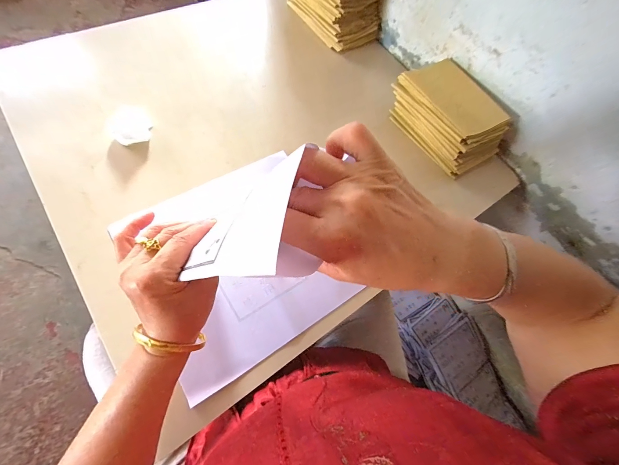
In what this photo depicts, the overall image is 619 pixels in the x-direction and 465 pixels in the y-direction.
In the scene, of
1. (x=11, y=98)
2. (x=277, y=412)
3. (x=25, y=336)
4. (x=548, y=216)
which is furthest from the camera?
(x=25, y=336)

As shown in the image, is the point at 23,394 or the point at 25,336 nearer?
the point at 23,394

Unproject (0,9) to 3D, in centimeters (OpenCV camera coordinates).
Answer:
(-160.2, -115.4, 143.6)

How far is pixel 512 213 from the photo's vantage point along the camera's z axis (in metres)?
0.672

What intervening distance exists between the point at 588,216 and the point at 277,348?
662 mm

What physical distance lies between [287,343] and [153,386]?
0.694ft

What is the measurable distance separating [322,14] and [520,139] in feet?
1.740

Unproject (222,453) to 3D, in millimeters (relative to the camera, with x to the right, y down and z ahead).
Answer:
(-74, 189, 237)

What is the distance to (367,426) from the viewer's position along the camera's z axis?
236 millimetres

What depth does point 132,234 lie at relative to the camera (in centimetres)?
26.2

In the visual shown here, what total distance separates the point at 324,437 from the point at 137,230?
0.251 m

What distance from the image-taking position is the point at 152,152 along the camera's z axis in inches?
19.95

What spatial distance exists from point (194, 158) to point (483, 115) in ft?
1.881

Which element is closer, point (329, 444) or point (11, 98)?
point (329, 444)

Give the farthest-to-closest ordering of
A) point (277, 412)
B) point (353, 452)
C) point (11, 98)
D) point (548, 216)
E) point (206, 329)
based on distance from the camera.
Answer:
point (548, 216) → point (11, 98) → point (206, 329) → point (277, 412) → point (353, 452)

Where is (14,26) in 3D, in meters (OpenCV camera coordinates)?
(-1.508, -1.050, 1.414)

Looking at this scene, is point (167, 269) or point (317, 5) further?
point (317, 5)

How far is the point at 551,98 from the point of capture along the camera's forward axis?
51.4cm

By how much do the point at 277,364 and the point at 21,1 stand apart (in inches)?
91.40

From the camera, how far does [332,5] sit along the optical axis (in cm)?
61.7

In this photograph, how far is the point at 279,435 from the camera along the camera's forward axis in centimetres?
24.3

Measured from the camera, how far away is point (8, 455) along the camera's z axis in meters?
0.793

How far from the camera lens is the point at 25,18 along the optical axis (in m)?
1.440
